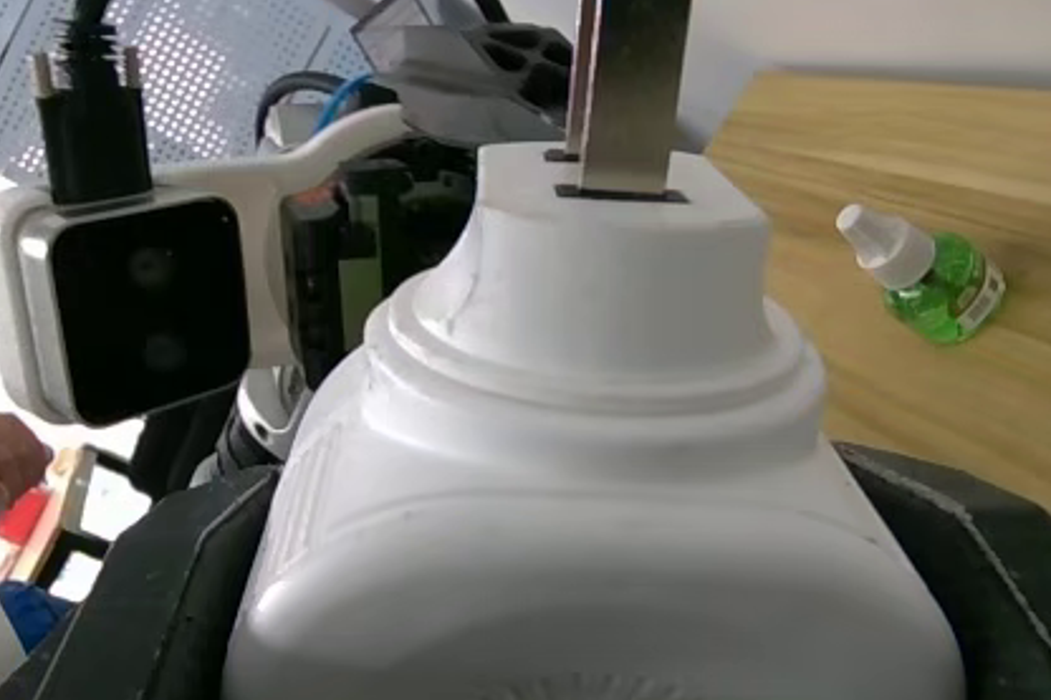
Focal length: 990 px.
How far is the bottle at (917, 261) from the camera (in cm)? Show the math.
Real span ≈ 3.8 cm
Opposite edges: (888, 306), (937, 232)
Span in pixels = √((937 − 888)² + (306 − 232)²) = 89 px
Distance = focal length × real span ÷ span in pixels = 990 × 3.8 ÷ 89 = 42.3 cm
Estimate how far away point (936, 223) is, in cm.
50.5
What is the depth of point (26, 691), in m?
0.07
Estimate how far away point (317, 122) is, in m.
0.26
